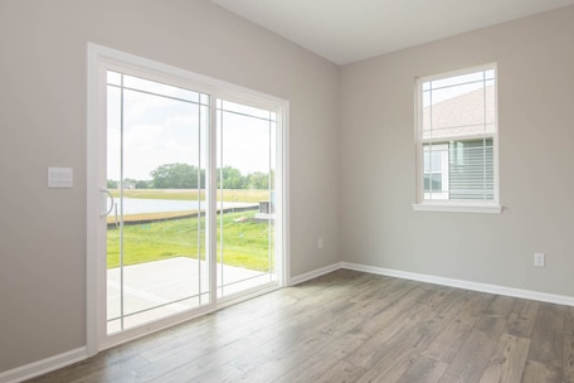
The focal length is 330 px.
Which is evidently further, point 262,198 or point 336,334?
point 262,198

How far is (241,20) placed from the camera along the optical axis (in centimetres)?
337

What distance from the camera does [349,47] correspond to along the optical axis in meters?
3.95

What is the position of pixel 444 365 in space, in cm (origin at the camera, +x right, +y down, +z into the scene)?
(103, 112, 204)

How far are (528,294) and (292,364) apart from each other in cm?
254

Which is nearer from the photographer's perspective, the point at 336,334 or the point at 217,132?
the point at 336,334

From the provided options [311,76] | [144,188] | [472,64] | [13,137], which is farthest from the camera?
[311,76]

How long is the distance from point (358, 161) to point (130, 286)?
298 centimetres

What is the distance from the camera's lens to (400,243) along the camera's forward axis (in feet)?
13.2

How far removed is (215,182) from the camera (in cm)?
324

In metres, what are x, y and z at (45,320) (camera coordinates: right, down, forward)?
(-1.50, 0.81, 2.36)

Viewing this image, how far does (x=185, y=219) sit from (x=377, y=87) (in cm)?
288

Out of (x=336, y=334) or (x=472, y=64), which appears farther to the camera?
(x=472, y=64)

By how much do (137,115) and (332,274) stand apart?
295cm

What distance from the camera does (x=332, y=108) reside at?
4.52 meters

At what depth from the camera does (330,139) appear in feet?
14.7

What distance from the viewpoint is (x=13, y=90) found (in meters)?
2.21

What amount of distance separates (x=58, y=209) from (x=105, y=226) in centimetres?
32

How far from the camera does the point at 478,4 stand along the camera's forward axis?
110 inches

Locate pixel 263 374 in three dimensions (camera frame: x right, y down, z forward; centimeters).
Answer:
(-12, 112, 212)

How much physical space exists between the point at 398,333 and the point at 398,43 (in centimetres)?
321

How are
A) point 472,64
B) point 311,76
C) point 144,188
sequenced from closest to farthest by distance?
point 144,188 → point 472,64 → point 311,76

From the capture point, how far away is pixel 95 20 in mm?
2477
